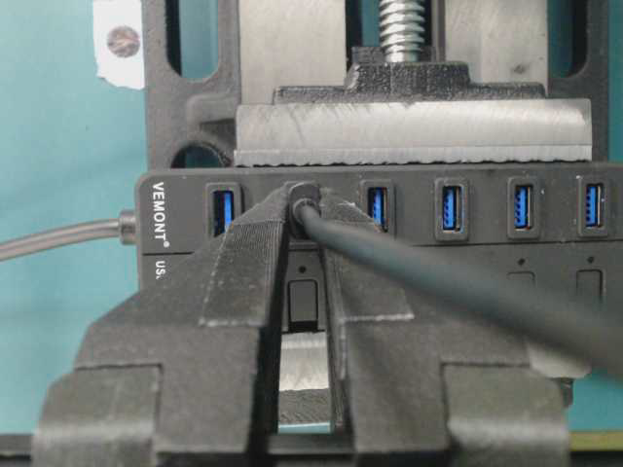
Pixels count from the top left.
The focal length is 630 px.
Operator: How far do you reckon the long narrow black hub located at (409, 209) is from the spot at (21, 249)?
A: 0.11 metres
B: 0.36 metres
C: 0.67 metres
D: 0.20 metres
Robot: A
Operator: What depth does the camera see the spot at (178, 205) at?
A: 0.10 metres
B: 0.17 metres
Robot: B
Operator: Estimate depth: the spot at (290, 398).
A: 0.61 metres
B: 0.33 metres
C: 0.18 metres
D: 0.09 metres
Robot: C
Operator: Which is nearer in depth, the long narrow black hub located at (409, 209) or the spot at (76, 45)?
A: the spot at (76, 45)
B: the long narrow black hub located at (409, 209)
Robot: B
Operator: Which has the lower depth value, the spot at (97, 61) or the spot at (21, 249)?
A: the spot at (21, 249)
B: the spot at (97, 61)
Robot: A
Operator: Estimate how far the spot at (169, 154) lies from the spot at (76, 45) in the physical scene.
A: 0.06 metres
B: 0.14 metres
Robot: A
